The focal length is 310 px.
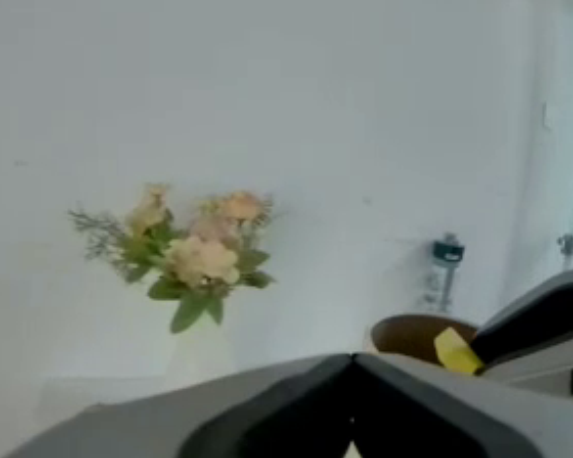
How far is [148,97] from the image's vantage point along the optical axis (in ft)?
1.302

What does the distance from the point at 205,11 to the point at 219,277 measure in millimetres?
375

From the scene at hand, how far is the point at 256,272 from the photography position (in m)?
0.355

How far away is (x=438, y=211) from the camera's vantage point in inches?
25.08

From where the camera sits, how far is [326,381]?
0.296 ft

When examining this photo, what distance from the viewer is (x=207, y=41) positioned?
1.326 feet

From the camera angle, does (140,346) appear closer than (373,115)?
Yes

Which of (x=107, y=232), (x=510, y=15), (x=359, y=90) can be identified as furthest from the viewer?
(x=510, y=15)

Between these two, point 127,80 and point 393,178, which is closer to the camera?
point 127,80

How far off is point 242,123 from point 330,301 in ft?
1.157

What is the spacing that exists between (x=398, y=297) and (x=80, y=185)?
612 mm

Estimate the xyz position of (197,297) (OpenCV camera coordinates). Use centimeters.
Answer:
(-8.7, 6.7, 30.1)

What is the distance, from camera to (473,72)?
60.1 cm

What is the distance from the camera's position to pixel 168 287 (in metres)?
0.297

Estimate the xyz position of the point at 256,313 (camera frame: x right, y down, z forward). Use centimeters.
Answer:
(-5.2, 14.4, 52.2)

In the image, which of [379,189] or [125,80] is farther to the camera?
[379,189]

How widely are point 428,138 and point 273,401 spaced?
63.7 centimetres

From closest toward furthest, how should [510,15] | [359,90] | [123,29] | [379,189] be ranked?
[123,29]
[359,90]
[379,189]
[510,15]

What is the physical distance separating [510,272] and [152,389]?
0.994 meters

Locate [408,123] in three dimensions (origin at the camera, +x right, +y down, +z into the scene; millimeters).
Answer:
(239, -212, 558)

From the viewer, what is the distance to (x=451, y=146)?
61.3 centimetres

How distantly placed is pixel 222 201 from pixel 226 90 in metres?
0.192

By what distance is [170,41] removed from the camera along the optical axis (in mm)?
387
